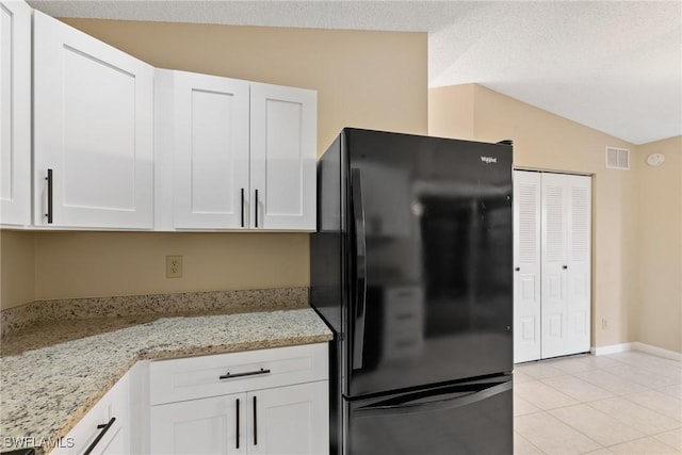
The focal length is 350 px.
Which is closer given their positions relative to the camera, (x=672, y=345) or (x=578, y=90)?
(x=578, y=90)

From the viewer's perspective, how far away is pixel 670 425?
2.55 m

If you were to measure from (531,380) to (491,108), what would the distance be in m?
2.68

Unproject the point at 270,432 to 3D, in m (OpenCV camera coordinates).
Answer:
(-0.29, 0.85, 1.45)

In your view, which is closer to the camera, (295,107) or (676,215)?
(295,107)

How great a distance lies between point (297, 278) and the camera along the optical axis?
84.8 inches

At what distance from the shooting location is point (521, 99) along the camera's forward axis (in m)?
3.61

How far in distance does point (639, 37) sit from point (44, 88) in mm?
3430

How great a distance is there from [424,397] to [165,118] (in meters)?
1.71

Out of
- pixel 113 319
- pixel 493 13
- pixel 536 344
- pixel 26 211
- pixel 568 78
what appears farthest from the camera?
pixel 536 344

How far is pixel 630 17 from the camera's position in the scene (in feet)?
7.22

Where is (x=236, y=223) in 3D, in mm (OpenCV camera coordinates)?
(-523, -21, 1735)

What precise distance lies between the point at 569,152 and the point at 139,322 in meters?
4.30

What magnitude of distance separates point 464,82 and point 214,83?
2.52 metres

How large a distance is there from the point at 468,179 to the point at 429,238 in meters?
0.32

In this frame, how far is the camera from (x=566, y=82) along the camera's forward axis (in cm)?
311

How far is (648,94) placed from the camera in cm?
316

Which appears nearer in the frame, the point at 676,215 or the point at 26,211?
the point at 26,211

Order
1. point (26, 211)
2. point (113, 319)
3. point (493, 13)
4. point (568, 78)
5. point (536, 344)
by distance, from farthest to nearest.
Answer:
point (536, 344) → point (568, 78) → point (493, 13) → point (113, 319) → point (26, 211)

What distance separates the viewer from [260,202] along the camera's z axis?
1776mm

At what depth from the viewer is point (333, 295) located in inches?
62.4

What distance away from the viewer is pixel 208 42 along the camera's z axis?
6.63 feet

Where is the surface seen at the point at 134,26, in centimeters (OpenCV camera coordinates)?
(-114, -112, 193)
